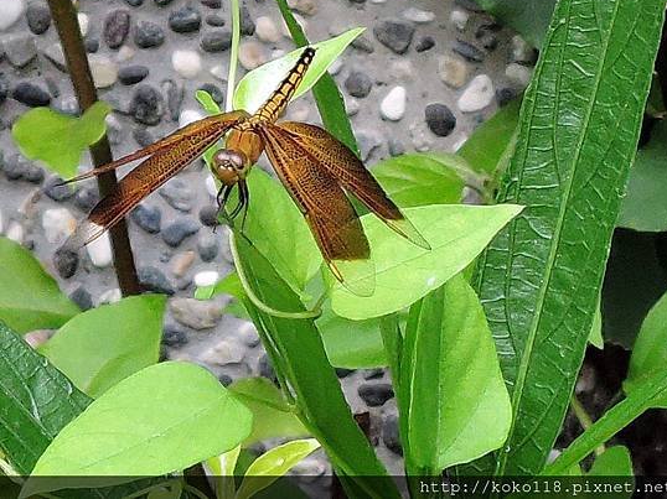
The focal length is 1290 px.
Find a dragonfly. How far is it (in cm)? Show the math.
Location: (291, 164)
Opposite edges: (66, 181), (425, 240)
Span in the image = sqrt((425 - 66)^2 + (240 - 181)^2) = 364 px
True span ≈ 5.7 cm
Depth = focal length * true span / span in the image = 1290 * 5.7 / 364 = 20.2 cm
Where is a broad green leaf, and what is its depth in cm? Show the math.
Location: (145, 429)
Opposite edges: (34, 468), (237, 399)
Span in the image = sqrt((237 - 34)^2 + (468 - 399)^2) = 214 px
True span ≈ 3.2 cm
Depth = focal length * true span / span in the image = 1290 * 3.2 / 214 = 19.3 cm
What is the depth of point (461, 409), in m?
0.220
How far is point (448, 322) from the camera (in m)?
0.219
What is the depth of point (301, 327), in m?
0.225
